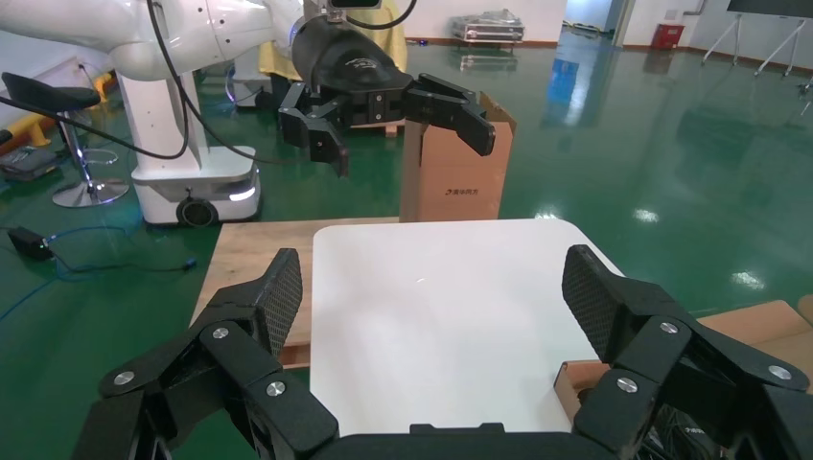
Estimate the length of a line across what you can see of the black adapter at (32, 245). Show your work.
Physical size ≈ 23.1 cm
Endpoints: (7, 234), (52, 254)
Size in pixels = √((52 - 7)² + (254 - 234)²) = 49 px
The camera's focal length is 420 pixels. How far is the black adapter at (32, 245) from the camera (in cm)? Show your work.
Distance from the camera = focal length × physical size / size in pixels = 420 × 23.1 / 49 = 198.0 cm
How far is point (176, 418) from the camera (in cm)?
9.2
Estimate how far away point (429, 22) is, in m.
5.699
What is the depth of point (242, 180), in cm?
213.6
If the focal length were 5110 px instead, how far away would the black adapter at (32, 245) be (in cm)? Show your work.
Distance from the camera = focal length × physical size / size in pixels = 5110 × 23.1 / 49 = 2409.0 cm
